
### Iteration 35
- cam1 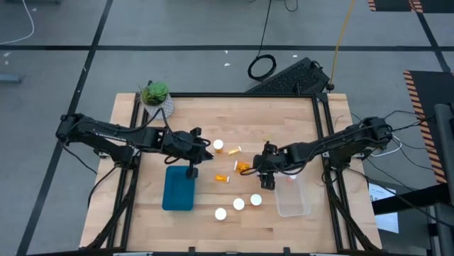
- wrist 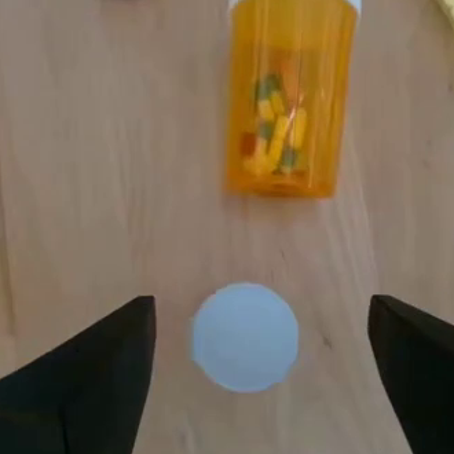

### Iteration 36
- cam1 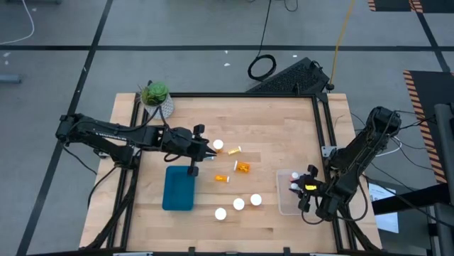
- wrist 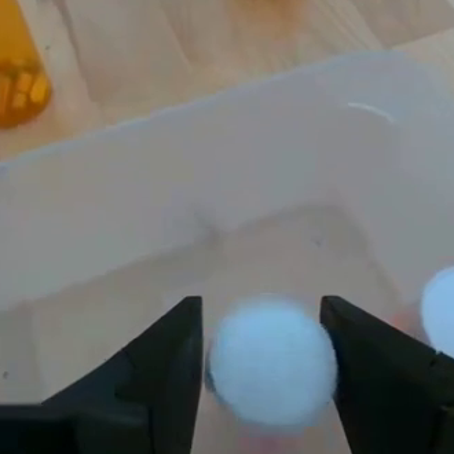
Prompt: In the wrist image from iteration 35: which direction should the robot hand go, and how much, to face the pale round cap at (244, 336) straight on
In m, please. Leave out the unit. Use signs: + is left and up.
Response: (0.004, -0.004)

